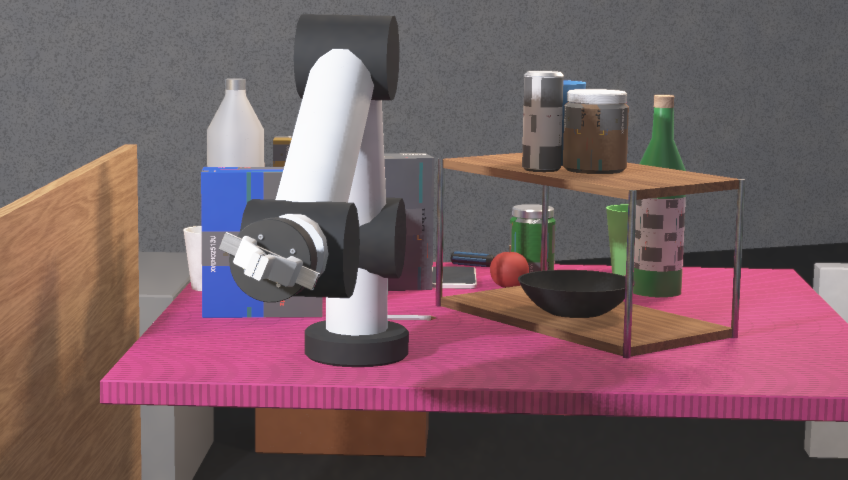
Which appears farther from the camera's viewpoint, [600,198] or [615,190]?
[600,198]

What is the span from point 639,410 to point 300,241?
551mm

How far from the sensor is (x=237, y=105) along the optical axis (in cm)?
253.1

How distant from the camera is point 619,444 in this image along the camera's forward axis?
395.2cm

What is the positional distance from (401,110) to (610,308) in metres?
3.812

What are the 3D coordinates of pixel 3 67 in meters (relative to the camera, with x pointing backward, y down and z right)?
(-5.454, -0.569, -1.387)

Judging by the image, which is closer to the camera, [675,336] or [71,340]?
[675,336]

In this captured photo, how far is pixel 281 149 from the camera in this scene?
2.635 meters

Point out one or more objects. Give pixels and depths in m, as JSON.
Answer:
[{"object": "bottle", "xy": [660, 216], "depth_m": 2.474}, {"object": "bowl", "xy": [574, 299], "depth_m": 2.239}]

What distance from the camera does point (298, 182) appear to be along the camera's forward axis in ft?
5.768

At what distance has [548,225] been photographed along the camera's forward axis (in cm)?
256.8

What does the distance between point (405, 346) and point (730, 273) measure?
818 mm

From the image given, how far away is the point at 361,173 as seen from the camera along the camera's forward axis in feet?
6.533

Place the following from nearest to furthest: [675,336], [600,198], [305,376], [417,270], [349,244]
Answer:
1. [349,244]
2. [305,376]
3. [675,336]
4. [417,270]
5. [600,198]

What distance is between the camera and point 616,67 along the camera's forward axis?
634.9 cm

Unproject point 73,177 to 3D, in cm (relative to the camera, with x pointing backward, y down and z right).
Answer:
(-233.5, -8.8, -49.5)

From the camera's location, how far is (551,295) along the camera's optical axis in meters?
2.246

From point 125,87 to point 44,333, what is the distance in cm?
353.5
